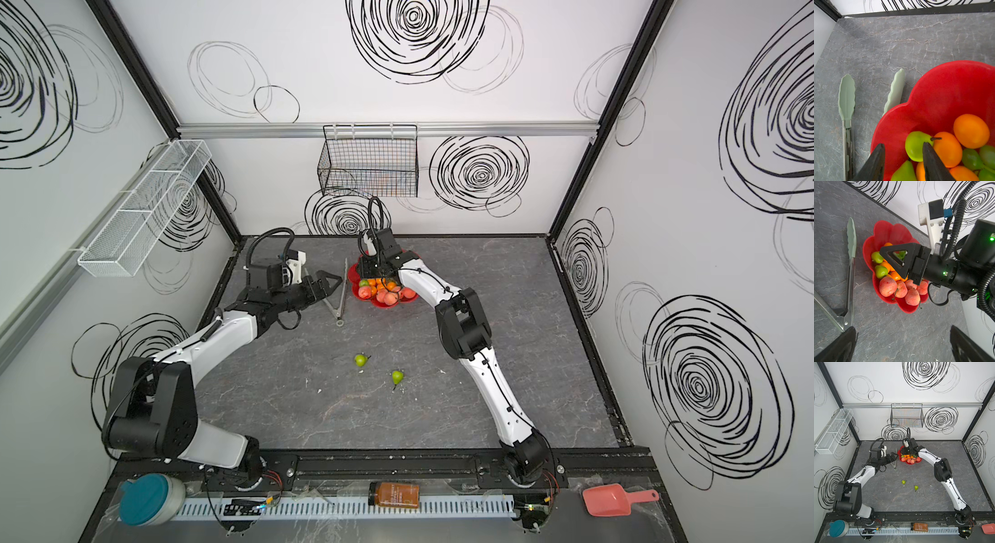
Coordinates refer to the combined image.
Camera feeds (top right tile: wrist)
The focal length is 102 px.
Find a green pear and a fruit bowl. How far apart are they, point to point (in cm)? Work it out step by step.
Green pear: at (914, 147), depth ~ 11.5 cm
Fruit bowl: at (965, 87), depth ~ 10.9 cm
Offset across the image ~ 8.3 cm
Depth offset = 11.5 - 10.9 = 0.6 cm
Distance = sqrt(offset across the image**2 + depth offset**2) = sqrt(8.3**2 + 0.6**2) = 8.3 cm
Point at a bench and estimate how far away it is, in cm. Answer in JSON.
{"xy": [902, 39], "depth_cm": 21.6}
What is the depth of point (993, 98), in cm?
10.3
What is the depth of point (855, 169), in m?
0.187
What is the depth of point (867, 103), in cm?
21.5
